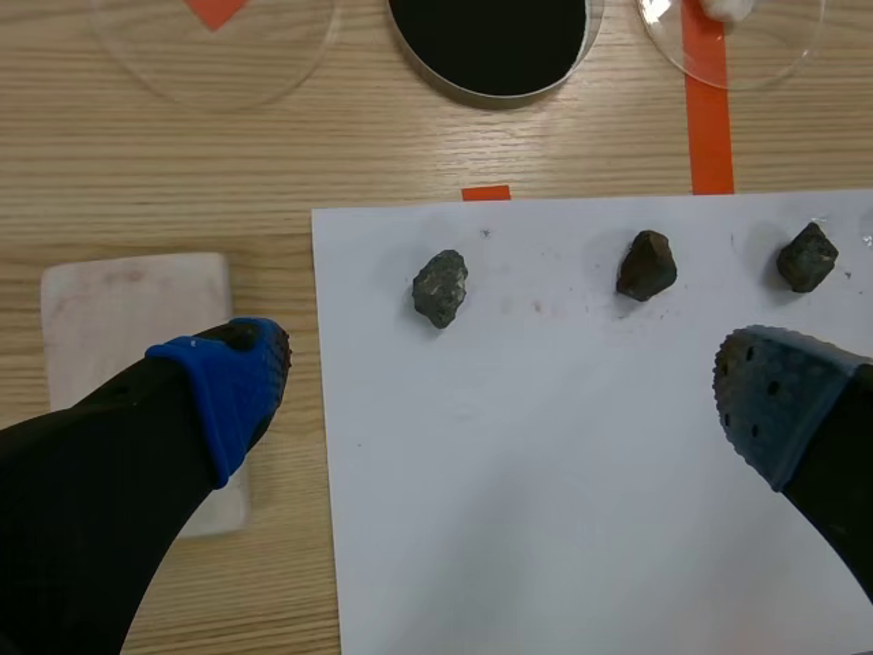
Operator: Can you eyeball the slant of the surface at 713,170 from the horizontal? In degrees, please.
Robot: Approximately 0 deg
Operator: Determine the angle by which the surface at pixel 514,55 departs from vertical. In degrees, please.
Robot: Approximately 86 deg
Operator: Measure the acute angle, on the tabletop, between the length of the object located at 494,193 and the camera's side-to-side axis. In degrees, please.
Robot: Approximately 2 deg
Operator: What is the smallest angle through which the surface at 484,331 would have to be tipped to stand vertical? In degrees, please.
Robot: Approximately 90 deg
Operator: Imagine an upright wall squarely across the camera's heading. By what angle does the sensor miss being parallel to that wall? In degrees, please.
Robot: Approximately 82 deg
